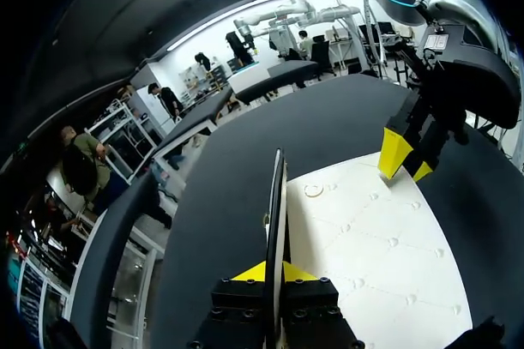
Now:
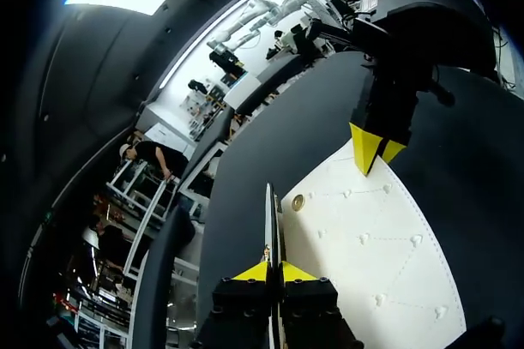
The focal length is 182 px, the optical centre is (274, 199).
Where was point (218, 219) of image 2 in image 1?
[194, 194]
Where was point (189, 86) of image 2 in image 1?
[196, 58]
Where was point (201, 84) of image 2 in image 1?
[207, 59]
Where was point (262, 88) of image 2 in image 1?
[269, 81]
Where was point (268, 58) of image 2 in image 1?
[282, 57]
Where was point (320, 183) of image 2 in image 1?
[351, 184]
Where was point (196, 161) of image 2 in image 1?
[180, 132]
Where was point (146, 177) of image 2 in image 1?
[123, 135]
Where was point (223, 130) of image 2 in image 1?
[215, 110]
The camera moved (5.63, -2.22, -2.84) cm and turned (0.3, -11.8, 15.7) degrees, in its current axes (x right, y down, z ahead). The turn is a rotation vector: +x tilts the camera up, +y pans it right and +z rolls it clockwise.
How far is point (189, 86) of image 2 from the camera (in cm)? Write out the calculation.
Match in image 1: (196, 58)
Lens distortion: too large to triangulate
Estimated depth: about 430.5 cm
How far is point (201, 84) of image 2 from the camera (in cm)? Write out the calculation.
Match in image 1: (207, 59)
Lens distortion: too large to triangulate
Estimated depth: about 438.6 cm
